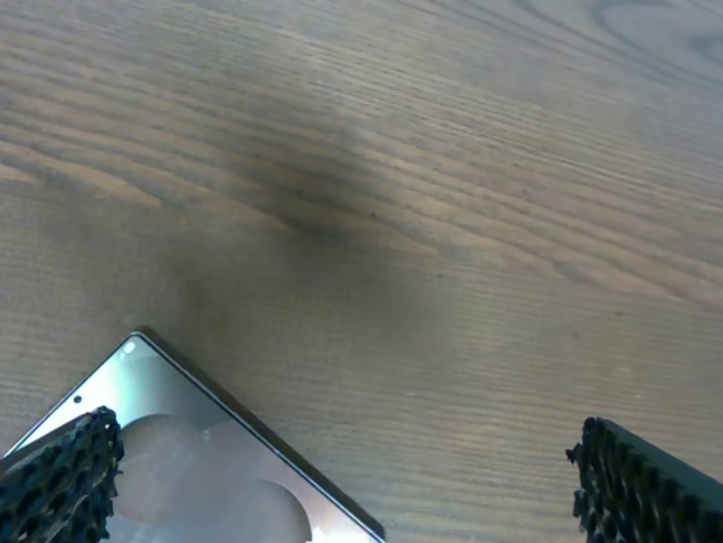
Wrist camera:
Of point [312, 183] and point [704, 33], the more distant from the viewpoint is point [704, 33].
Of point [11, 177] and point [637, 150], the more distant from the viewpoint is point [637, 150].
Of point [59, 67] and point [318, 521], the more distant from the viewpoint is point [59, 67].
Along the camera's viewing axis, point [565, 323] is 30.5 centimeters out.
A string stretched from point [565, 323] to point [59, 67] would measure 33.2 centimeters.
